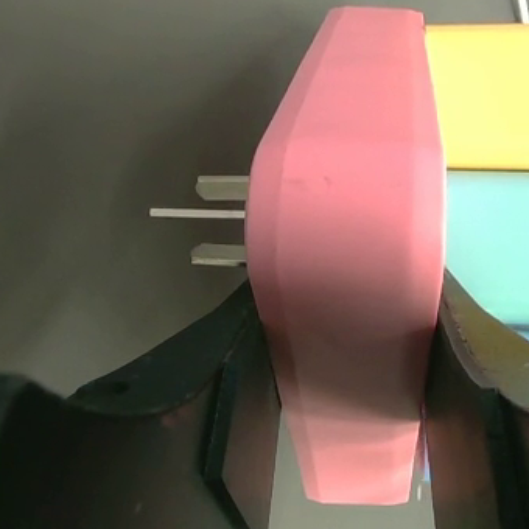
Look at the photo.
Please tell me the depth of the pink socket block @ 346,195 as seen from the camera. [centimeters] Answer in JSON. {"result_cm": 9.2}
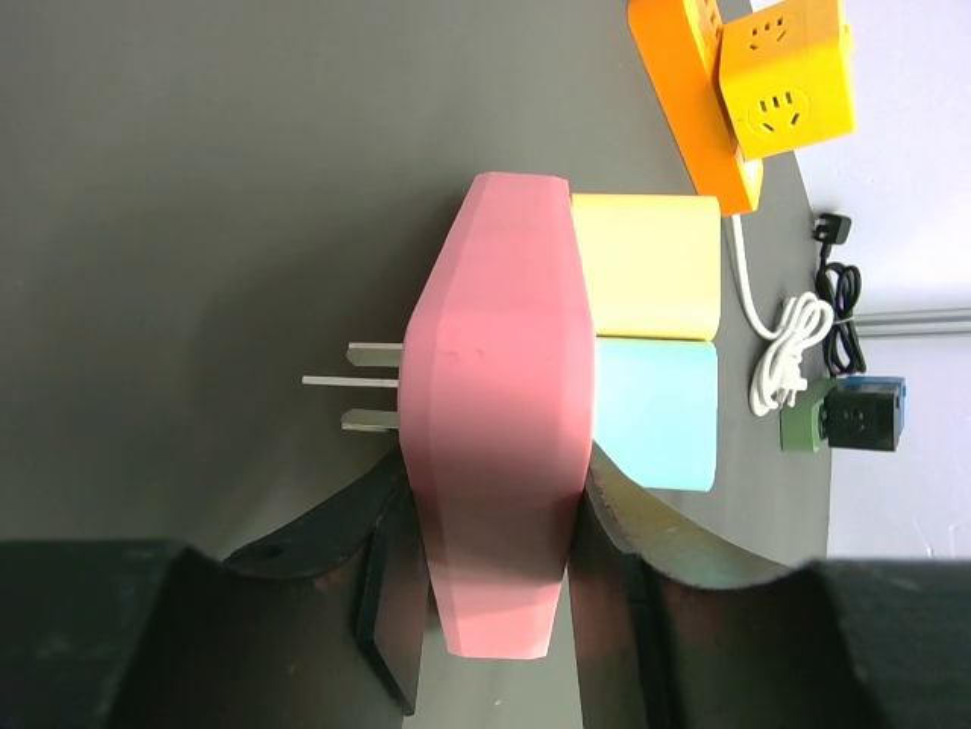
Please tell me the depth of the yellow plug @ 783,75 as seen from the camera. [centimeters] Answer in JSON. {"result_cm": 30.2}
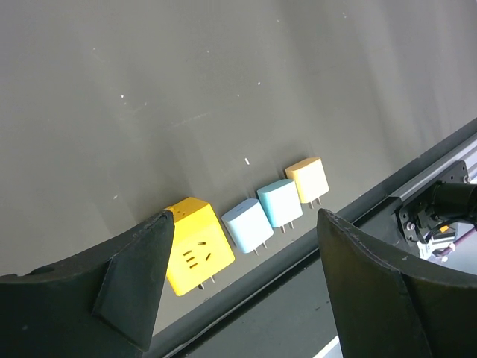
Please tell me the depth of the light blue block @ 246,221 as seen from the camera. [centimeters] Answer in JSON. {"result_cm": 30.2}
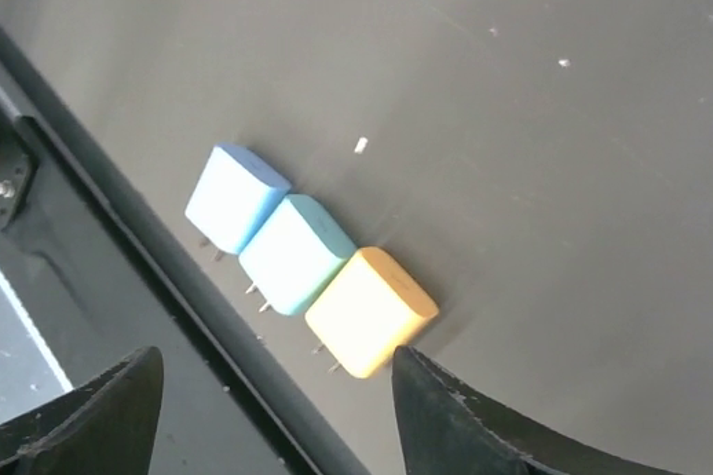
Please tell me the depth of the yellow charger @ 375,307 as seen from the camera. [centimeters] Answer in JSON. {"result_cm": 23.3}
